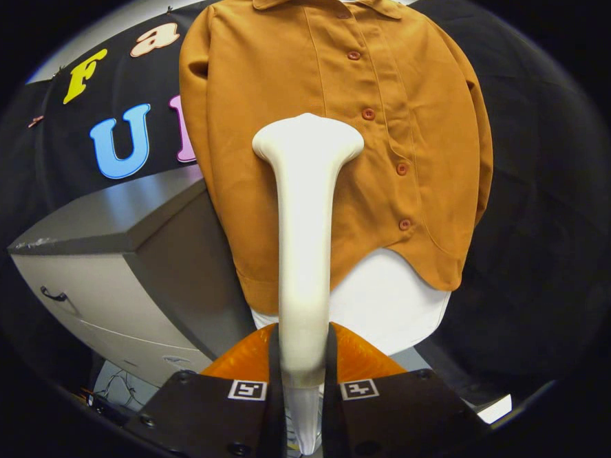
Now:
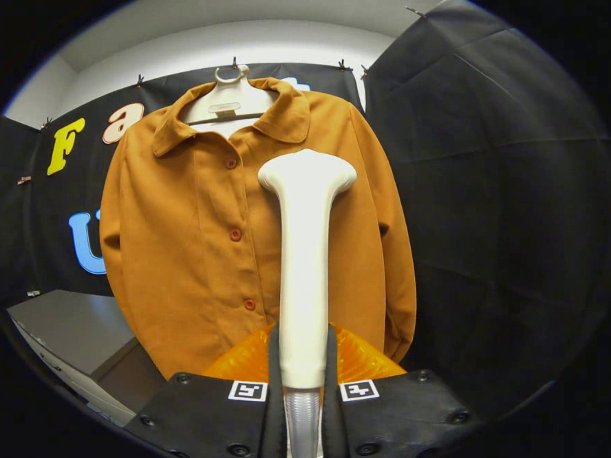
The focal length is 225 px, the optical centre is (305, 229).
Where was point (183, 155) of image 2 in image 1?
[290, 9]
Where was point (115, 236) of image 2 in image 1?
[203, 64]
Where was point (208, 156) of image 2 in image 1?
[318, 10]
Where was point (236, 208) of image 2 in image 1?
[354, 39]
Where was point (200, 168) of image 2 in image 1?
[312, 15]
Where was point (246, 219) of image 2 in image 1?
[364, 50]
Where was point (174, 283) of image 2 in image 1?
[281, 98]
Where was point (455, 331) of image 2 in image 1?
[497, 233]
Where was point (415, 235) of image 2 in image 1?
hidden
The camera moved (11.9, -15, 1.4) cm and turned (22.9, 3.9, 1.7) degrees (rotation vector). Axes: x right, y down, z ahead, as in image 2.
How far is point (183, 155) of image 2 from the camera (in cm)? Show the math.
In image 1: (290, 9)
Lens distortion: too large to triangulate
Depth ≈ 25.2 cm
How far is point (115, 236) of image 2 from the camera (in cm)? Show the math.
In image 1: (203, 64)
Lens distortion: too large to triangulate
Depth ≈ 23.2 cm
